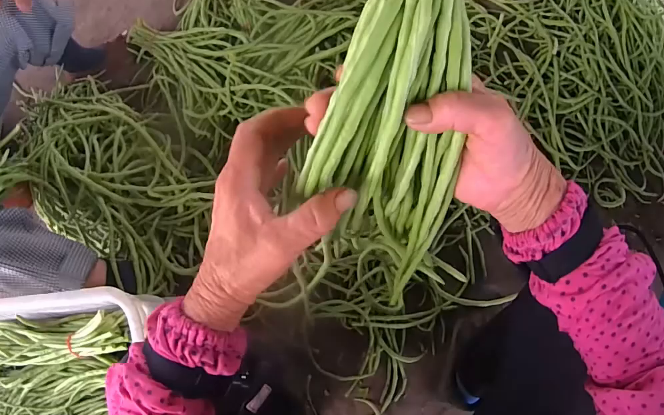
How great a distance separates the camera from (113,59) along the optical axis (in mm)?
834

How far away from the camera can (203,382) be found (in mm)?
257

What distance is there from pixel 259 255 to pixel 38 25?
740 millimetres

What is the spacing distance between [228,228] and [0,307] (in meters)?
0.482

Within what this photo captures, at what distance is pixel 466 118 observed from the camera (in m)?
0.217

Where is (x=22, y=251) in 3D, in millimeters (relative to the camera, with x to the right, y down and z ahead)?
(-463, 79, 490)

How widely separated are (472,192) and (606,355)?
0.556ft

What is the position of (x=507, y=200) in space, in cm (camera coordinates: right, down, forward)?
(11.8, -0.3, 25.7)

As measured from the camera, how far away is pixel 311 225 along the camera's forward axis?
0.241 metres

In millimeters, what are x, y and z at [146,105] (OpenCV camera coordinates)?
(-410, -224, 822)

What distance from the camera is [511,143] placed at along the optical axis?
0.225 meters

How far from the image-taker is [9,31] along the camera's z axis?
1.759 feet

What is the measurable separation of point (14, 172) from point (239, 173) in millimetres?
524

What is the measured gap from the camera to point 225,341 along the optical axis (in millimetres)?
260

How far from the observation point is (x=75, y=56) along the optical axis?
0.780 metres

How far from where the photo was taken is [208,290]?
0.823 feet
